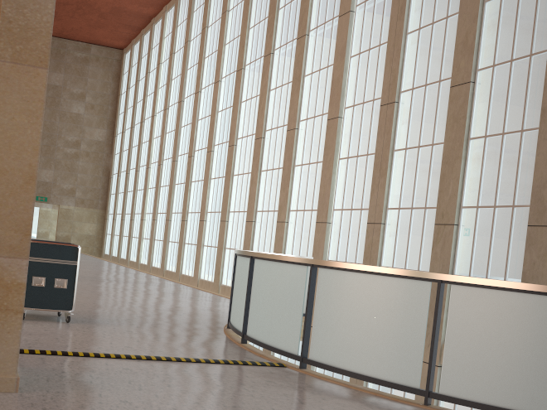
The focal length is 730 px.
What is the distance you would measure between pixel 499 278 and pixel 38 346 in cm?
1056

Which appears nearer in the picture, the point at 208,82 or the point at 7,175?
the point at 7,175

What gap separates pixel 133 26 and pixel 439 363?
142 ft

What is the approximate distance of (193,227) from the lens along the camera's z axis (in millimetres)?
38440

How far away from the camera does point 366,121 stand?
2326 centimetres

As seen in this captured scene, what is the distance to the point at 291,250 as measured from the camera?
27.1 m

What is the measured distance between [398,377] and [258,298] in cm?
377

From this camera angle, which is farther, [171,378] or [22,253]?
[171,378]

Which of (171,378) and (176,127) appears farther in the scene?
(176,127)

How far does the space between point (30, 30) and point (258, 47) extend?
25.5 meters

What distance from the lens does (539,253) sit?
51.4ft

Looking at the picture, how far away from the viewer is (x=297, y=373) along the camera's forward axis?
36.4 feet

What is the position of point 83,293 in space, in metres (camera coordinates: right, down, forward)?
(-5.50, 2.56, 20.79)

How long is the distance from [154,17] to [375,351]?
45968 millimetres

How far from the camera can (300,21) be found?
28.6 metres

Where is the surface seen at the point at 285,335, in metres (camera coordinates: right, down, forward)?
(0.20, 2.15, 12.04)

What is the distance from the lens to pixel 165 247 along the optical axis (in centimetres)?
4268

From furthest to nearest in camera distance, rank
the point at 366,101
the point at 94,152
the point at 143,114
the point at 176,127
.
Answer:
the point at 94,152 > the point at 143,114 > the point at 176,127 > the point at 366,101

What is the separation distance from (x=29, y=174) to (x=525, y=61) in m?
12.8

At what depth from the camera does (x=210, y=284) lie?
34.6 meters

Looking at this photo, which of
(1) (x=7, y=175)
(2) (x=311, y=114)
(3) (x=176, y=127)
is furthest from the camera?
(3) (x=176, y=127)

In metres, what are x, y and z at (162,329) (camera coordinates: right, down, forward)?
(-2.24, 2.52, 14.66)

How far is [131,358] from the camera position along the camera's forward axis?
10.6 metres
